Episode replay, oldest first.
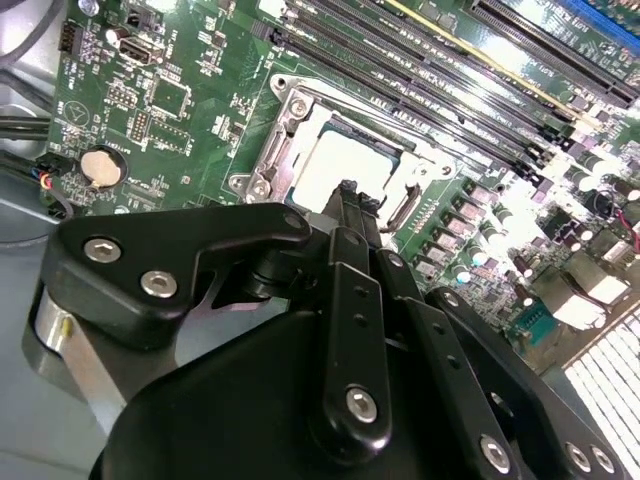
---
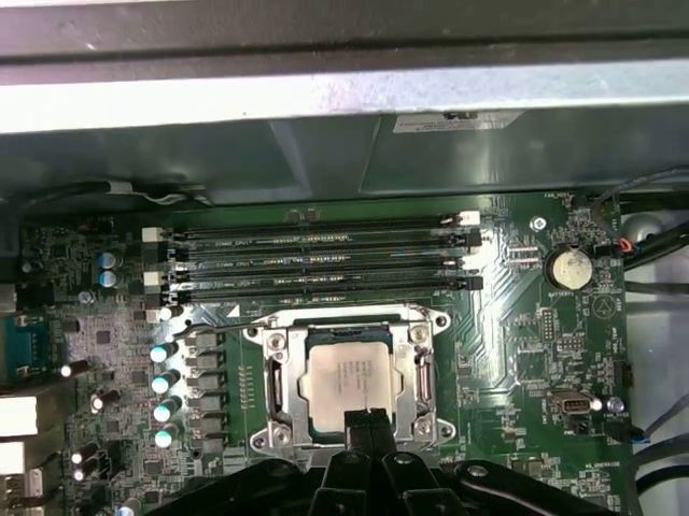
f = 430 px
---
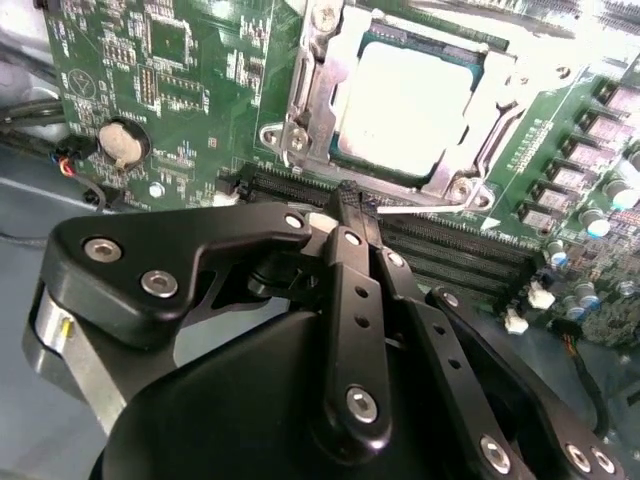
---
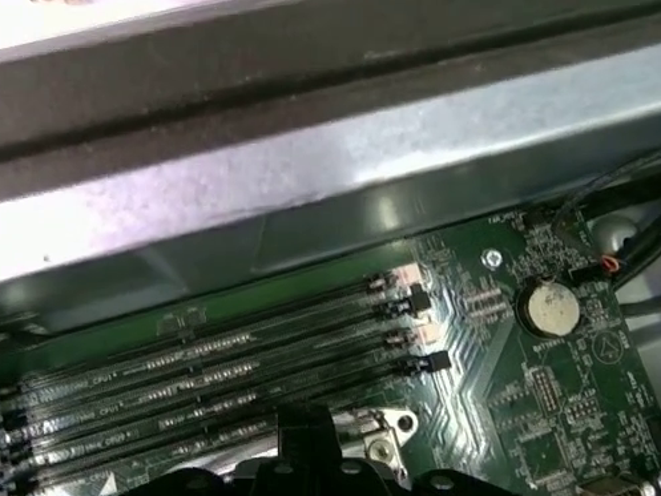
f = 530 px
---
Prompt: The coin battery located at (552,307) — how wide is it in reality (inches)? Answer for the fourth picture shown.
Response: 0.9 in

